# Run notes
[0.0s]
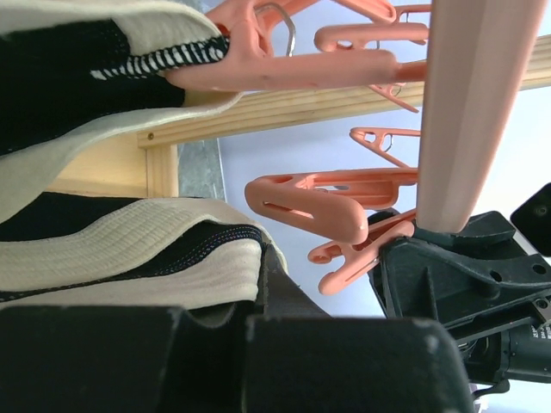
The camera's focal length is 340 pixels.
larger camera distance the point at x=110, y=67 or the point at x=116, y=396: point at x=110, y=67
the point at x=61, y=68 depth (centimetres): 11.0
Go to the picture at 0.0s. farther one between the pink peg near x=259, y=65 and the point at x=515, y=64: pink peg near x=259, y=65
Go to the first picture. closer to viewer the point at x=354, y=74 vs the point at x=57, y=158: point at x=354, y=74
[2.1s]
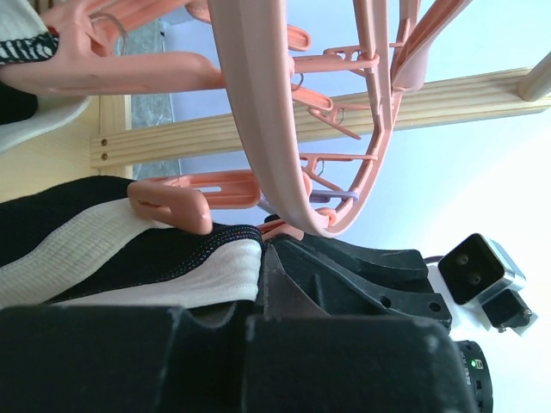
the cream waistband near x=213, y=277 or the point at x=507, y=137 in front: cream waistband near x=213, y=277
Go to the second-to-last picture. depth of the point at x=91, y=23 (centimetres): 10.0
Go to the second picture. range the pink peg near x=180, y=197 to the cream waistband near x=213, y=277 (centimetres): 3.4
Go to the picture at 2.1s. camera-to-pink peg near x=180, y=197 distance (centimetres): 12.1
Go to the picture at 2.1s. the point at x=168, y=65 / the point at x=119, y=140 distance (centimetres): 42.0
